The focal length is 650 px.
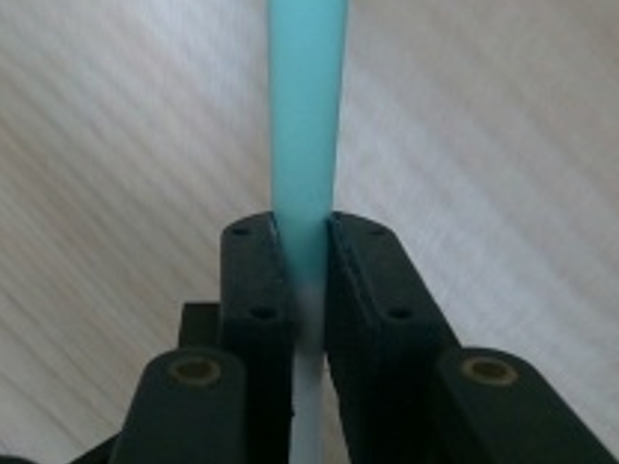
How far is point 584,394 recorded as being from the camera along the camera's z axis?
5.76 inches

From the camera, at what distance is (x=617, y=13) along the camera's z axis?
0.480 feet

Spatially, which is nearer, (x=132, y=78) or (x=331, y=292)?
(x=331, y=292)

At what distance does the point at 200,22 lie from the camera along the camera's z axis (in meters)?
0.138

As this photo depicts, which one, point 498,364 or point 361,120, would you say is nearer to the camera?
point 498,364

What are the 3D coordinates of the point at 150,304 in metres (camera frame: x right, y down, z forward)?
(-0.035, 0.016, 0.138)

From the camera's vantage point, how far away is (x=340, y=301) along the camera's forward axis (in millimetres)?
93

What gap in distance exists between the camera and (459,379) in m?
0.071

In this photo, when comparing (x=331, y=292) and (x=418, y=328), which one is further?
(x=331, y=292)

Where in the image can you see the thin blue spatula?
[310,49]

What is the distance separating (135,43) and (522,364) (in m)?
0.104

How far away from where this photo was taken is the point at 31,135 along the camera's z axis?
0.135 metres

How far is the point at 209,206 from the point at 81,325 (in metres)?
0.038

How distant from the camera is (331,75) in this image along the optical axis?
3.39 inches

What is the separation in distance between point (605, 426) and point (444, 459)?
90 mm

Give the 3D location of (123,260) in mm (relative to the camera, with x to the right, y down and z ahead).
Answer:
(-41, 6, 138)

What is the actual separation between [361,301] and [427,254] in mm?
64

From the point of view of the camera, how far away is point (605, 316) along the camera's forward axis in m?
0.147
